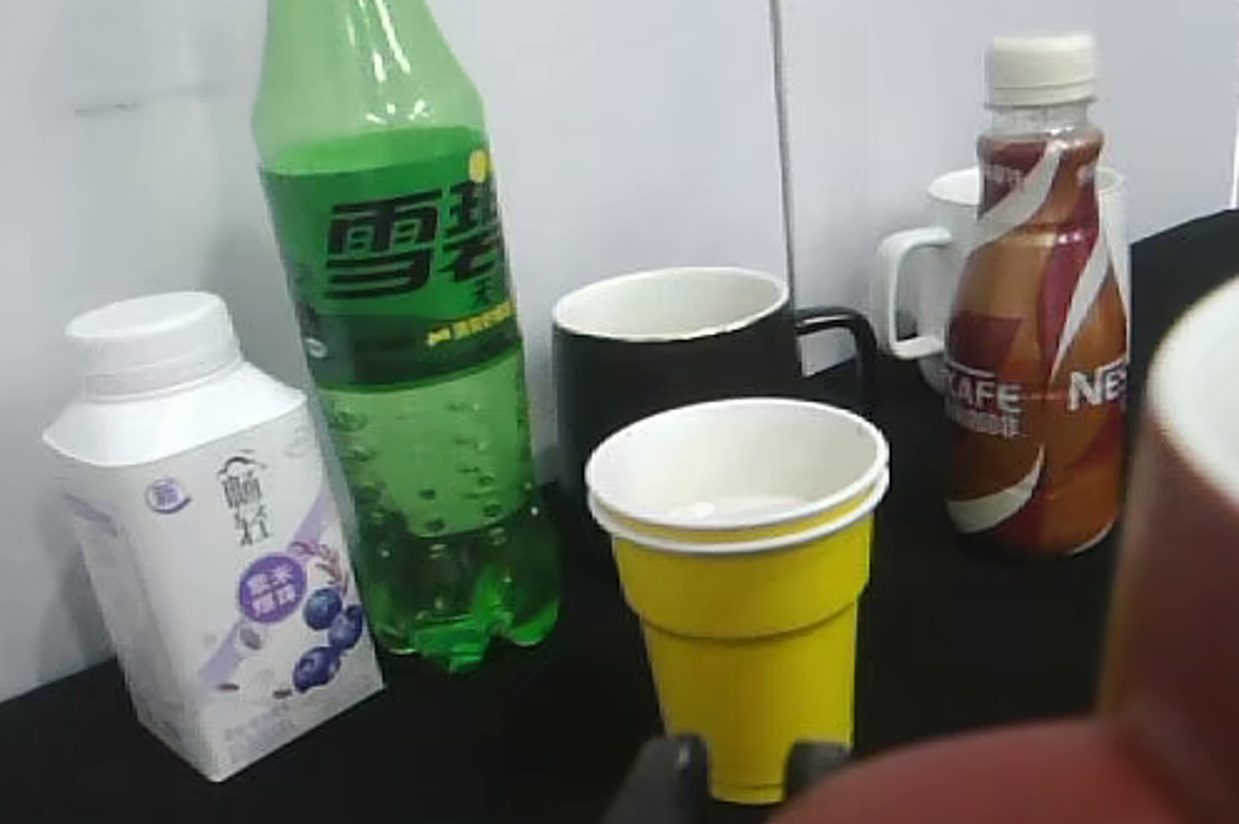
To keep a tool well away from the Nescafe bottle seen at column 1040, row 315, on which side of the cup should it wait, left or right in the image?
Left

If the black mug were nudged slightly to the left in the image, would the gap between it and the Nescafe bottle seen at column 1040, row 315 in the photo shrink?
No

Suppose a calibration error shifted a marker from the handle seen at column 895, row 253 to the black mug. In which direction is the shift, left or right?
Left

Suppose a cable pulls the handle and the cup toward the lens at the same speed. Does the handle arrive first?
No

